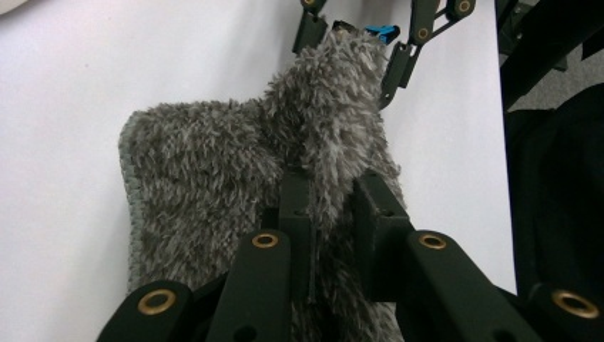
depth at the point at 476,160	20.9 cm
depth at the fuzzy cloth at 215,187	11.2 cm
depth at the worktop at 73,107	18.3 cm
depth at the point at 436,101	22.1 cm
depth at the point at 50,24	19.9 cm
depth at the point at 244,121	12.3 cm
